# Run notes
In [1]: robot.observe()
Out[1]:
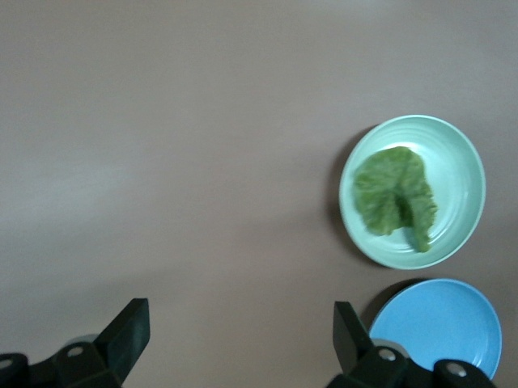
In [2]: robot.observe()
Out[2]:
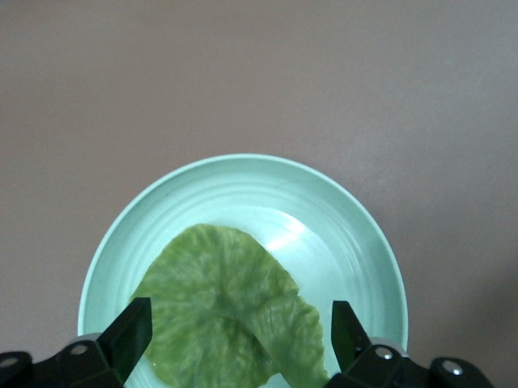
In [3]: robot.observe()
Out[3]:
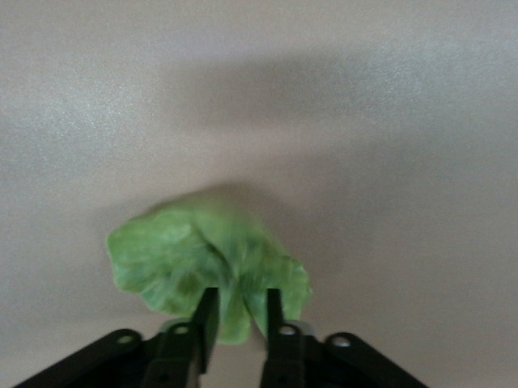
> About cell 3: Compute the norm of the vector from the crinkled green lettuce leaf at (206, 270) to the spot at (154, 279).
2.9 cm
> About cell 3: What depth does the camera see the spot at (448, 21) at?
16.7 cm
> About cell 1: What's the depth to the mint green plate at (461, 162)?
41.3 cm
